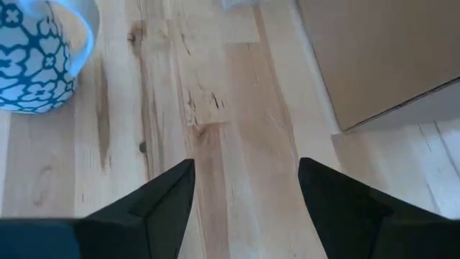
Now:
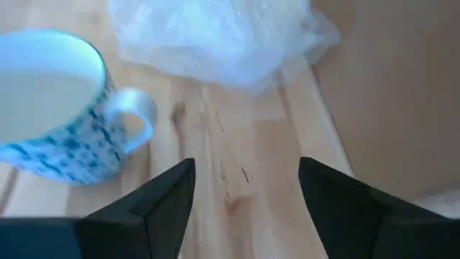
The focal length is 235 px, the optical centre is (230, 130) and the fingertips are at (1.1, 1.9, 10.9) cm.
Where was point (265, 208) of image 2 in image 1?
[237, 136]
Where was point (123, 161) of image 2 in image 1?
[73, 87]
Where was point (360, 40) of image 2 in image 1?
out of view
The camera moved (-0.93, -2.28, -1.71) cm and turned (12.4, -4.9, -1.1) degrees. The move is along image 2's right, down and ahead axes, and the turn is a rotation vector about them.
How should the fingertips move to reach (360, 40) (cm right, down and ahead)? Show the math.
In image 1: out of view, so can't triangulate
Estimated depth ≈ 21.2 cm
Right of the camera ≈ 11.9 cm
Down from the camera ≈ -8.2 cm
From the fingertips = (right, down, depth) − fingertips = (11.9, -8.2, 21.2) − (1.1, 1.9, 10.9) = (10.8, -10.1, 10.3) cm
Would the fingertips close on that exact spot? no
